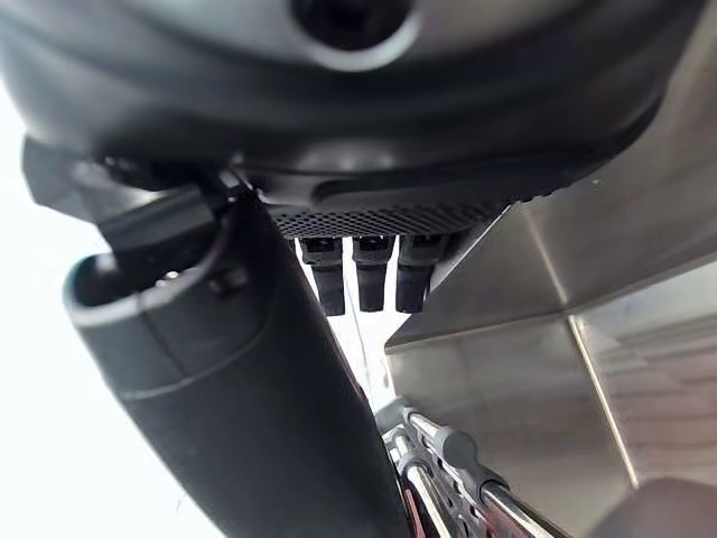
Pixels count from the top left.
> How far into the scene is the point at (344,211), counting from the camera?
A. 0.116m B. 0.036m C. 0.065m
C
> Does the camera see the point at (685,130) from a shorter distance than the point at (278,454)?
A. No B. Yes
A
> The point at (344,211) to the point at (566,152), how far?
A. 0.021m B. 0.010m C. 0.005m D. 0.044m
D
